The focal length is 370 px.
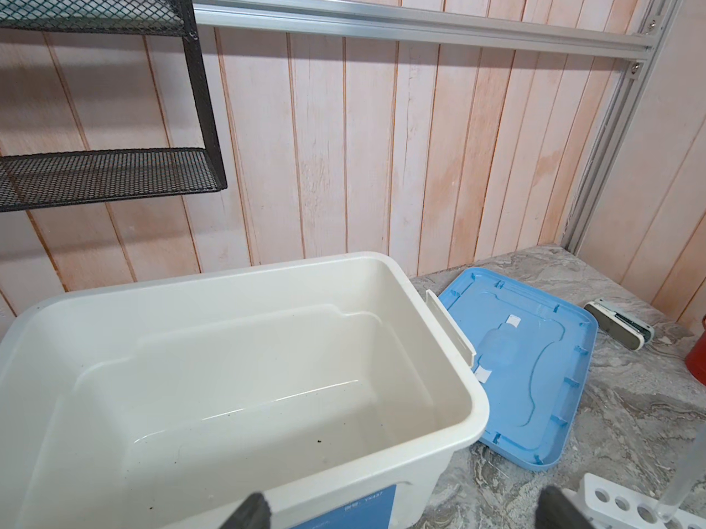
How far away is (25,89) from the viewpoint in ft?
1.300

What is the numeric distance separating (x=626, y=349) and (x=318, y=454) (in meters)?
0.501

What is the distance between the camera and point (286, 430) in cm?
43.1

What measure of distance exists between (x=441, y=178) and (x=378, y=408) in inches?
14.59

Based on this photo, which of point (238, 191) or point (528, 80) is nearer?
point (238, 191)

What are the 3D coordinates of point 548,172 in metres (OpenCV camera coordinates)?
(0.400, -0.174, 0.723)

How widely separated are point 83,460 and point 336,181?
1.314 ft

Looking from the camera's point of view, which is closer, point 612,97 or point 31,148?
point 31,148

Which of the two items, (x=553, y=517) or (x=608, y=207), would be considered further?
(x=608, y=207)

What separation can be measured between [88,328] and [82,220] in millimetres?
149

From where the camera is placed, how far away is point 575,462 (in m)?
0.391

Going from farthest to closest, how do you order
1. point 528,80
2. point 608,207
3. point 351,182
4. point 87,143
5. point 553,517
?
1. point 608,207
2. point 528,80
3. point 351,182
4. point 87,143
5. point 553,517

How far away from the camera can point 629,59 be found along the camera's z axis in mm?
655

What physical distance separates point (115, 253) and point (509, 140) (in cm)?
61.1

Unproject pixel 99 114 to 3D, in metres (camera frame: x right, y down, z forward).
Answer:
(-0.247, -0.138, 0.424)

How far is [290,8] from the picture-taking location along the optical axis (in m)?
0.403

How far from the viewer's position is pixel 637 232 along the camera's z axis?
704 mm

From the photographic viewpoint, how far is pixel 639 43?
1.967 ft

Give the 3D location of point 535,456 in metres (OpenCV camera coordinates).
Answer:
(0.215, 0.210, 0.394)

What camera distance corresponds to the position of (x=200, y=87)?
0.315 meters

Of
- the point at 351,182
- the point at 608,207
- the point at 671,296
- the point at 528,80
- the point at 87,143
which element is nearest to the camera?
the point at 87,143

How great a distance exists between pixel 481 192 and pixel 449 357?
0.458 m

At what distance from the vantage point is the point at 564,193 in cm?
76.9
